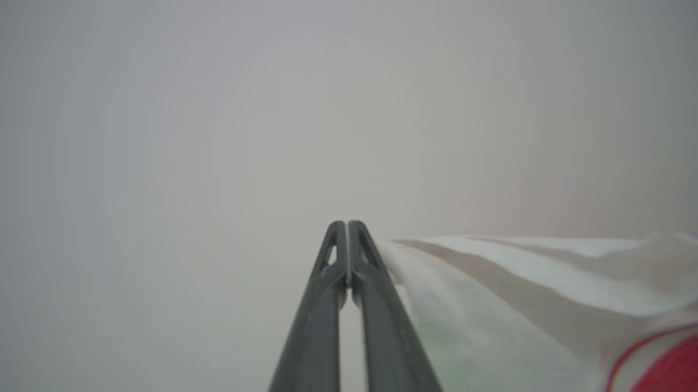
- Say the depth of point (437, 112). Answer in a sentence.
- Measured from the camera, point (437, 112) is 0.428 meters away.
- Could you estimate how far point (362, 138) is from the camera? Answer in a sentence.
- Point (362, 138) is at a depth of 0.423 meters.
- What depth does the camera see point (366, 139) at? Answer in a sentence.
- The distance from the camera to point (366, 139) is 0.423 meters.
